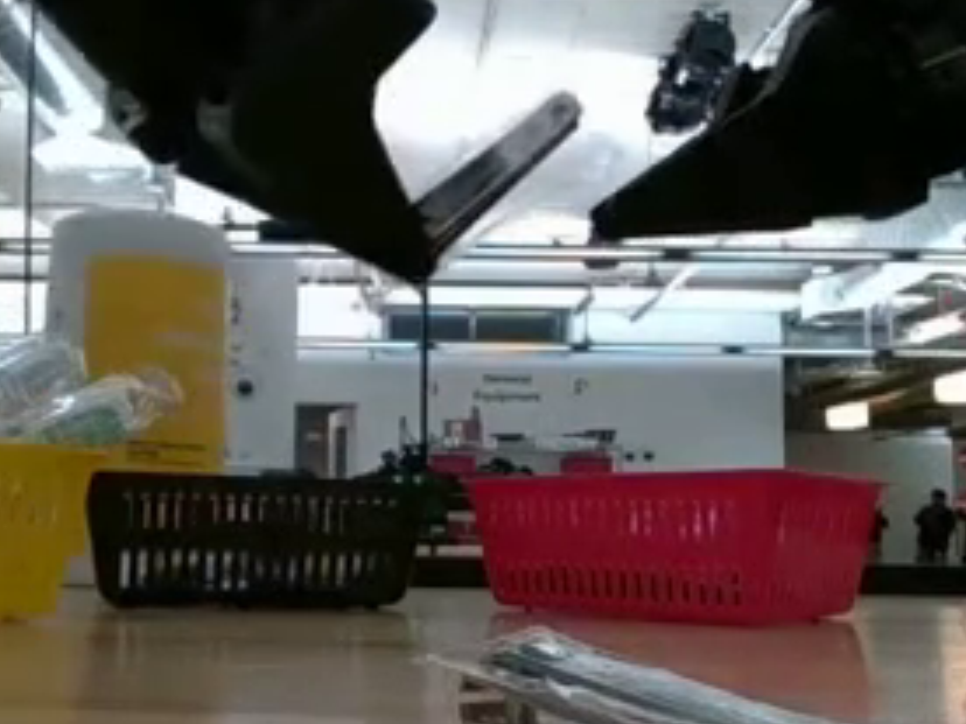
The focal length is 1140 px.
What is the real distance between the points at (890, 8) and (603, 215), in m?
0.102
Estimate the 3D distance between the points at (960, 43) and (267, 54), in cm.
16.7
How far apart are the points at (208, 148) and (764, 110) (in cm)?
17.4
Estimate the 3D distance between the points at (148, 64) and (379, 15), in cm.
8.0
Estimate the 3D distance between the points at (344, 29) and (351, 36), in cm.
0.2
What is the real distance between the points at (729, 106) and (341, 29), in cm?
18.8
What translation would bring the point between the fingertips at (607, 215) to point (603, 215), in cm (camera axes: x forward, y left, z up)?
1.4, -0.2, 0.2
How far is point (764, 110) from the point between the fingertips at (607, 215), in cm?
5.7
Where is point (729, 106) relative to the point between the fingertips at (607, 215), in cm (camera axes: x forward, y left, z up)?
1.8, -4.5, 3.9
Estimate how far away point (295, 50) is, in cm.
24.3
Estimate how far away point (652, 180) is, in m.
0.343
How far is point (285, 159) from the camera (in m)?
0.249
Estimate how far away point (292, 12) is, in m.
0.244
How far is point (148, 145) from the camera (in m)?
0.387
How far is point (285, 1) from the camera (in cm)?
24.6
